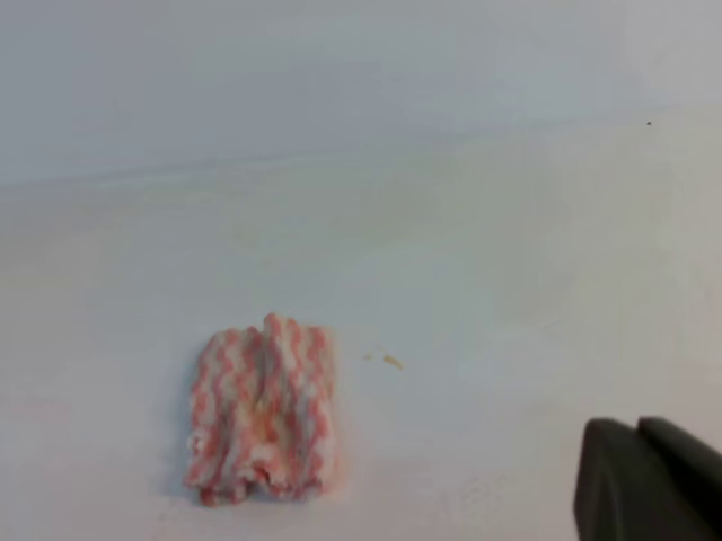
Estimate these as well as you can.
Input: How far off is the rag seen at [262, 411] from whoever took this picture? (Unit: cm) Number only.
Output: 33.7
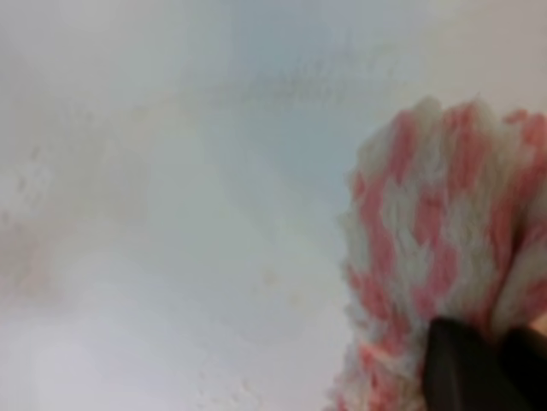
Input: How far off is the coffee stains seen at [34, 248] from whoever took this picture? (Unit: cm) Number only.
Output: 23.5
